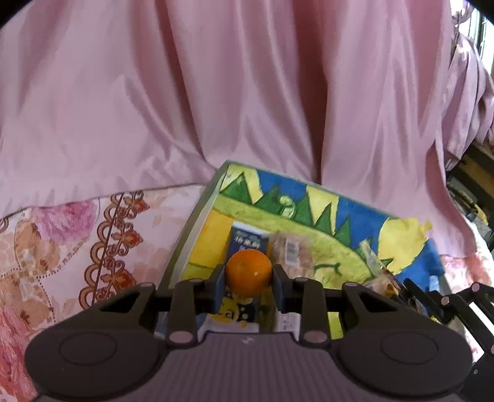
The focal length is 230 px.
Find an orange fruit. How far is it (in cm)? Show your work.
Location: (249, 270)
Endpoints: (248, 249), (248, 297)
Size in the image = 297 − 249 = 48 px
Real size ≈ 3.1 cm
Distance from the camera = focal length × real size ÷ size in the image = 230 × 3.1 ÷ 48 = 14.9 cm
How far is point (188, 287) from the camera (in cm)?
9.2
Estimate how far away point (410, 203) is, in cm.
40.4
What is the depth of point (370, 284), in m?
0.216
